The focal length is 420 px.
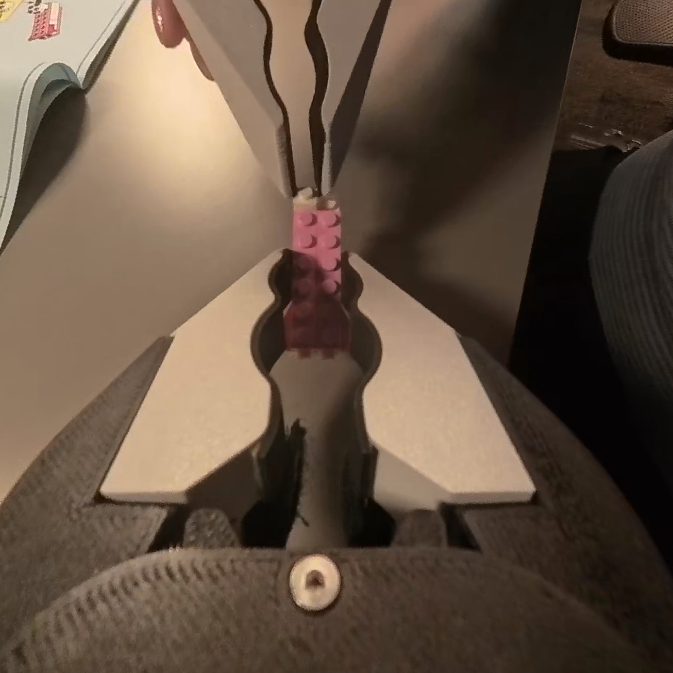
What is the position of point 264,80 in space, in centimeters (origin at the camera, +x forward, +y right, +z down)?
(11.2, -2.1, -7.5)

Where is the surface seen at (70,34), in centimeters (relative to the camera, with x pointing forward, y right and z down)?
(23.1, -16.4, -18.7)

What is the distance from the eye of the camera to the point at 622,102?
1107 mm

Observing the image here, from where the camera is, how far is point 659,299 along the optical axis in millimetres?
206

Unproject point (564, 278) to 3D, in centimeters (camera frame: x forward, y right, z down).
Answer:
(26.1, 14.1, -3.9)

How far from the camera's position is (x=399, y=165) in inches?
7.99

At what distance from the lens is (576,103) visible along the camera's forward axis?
110.8 centimetres

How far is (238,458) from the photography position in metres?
0.07

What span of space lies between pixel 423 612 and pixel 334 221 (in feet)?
0.37

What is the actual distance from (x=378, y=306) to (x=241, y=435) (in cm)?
5.0

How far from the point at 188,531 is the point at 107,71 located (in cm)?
27.0

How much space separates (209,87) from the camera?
0.22m

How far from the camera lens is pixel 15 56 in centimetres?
22.2

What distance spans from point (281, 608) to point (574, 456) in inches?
2.09

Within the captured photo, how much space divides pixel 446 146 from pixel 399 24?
0.10 m

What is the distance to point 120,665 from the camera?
46 mm

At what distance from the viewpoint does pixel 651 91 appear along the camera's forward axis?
1.12 m
